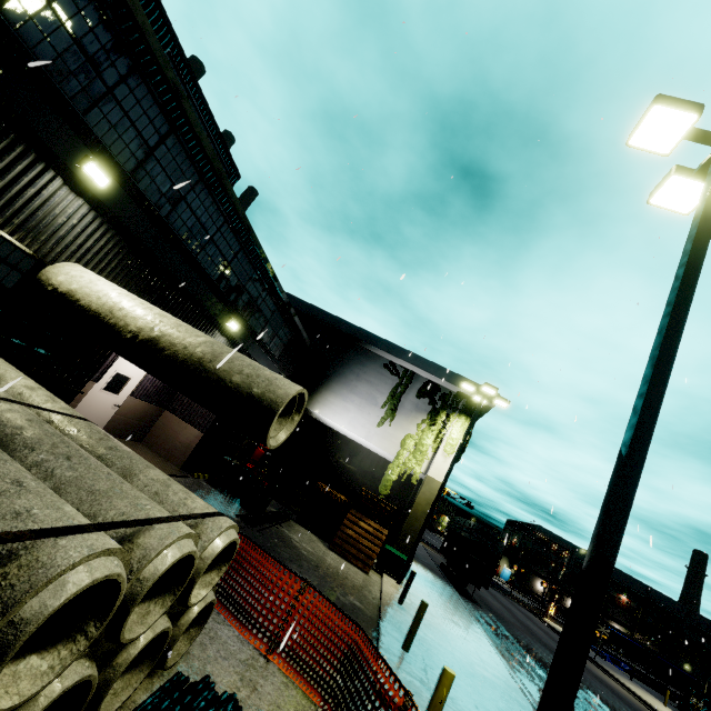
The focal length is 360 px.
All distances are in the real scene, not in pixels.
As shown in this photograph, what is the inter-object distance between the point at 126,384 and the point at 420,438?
14331 mm

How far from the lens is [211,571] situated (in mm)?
4637

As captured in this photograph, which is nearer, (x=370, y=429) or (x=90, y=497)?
(x=90, y=497)

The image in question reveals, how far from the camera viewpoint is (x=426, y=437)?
19.9m

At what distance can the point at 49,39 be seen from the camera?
17.5ft

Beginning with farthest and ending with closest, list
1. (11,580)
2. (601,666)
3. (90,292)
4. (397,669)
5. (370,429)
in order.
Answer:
(601,666) → (370,429) → (397,669) → (90,292) → (11,580)

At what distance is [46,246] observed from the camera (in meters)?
6.34

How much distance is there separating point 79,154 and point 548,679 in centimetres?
965

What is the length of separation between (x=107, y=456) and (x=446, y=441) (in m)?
17.2

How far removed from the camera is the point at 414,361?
67.9 ft

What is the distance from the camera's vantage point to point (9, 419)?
150 inches

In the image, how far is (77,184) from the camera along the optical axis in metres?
6.34

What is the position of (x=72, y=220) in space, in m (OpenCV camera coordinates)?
(-5.19, -2.48, 6.53)

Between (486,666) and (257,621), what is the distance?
9926 mm

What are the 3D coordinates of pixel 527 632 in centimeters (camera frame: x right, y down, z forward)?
(1257, 2030, 2603)

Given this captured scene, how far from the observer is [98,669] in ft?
10.2

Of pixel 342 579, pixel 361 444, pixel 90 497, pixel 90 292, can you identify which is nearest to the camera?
pixel 90 497

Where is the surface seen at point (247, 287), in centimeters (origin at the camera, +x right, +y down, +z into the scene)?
(-376, -237, 1234)

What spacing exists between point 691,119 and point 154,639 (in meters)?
9.78

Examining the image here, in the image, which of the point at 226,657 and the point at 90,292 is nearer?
the point at 226,657

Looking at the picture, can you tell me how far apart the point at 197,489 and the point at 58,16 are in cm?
1222

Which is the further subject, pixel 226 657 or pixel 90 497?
pixel 226 657

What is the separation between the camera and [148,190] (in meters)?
7.70
